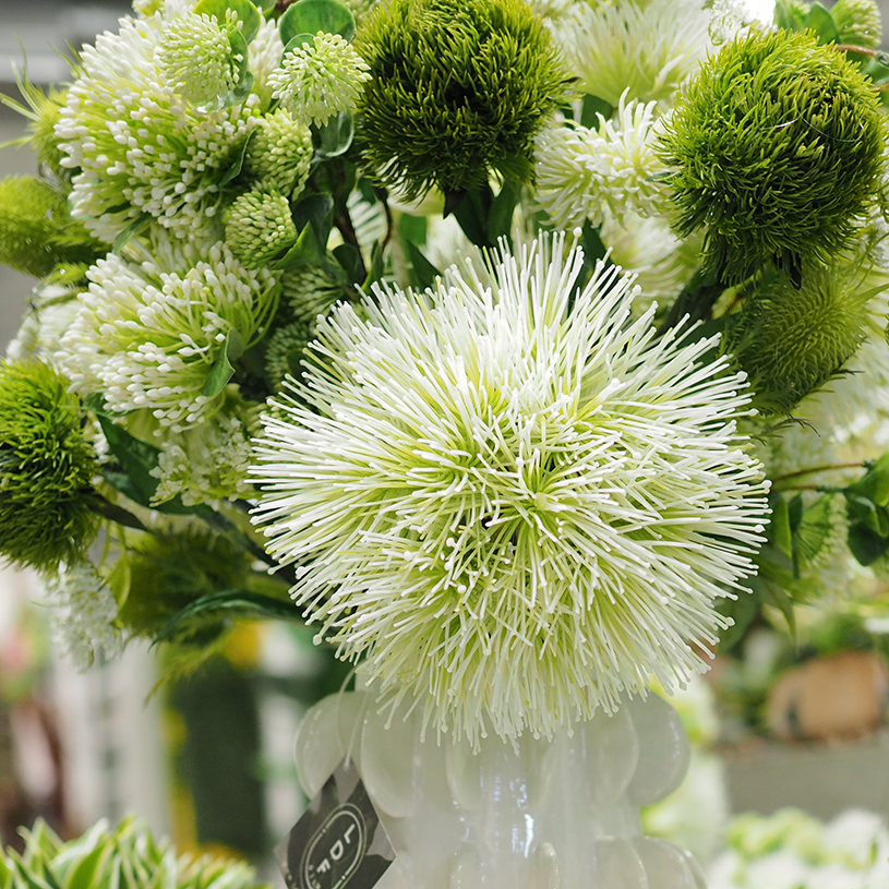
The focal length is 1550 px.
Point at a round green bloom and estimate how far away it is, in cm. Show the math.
Pixel: (773, 153)
Opposite edges: (730, 281), (813, 35)
Size in the image = sqrt((813 - 730)^2 + (281 - 35)^2) = 260 px
Actual size ≈ 6.4 cm
Distance = focal length * actual size / size in the image = 1550 * 6.4 / 260 = 38.2 cm
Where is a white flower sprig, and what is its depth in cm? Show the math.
Pixel: (514, 495)
Opposite edges: (265, 439), (754, 548)
Size in the image = sqrt((754 - 265)^2 + (548 - 439)^2) = 501 px
Actual size ≈ 12.5 cm
Distance = focal length * actual size / size in the image = 1550 * 12.5 / 501 = 38.7 cm
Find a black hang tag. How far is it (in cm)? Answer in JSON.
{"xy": [334, 855], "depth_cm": 45.3}
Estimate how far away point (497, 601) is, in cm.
37.8
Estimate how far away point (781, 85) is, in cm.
37.6
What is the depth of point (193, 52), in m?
0.39
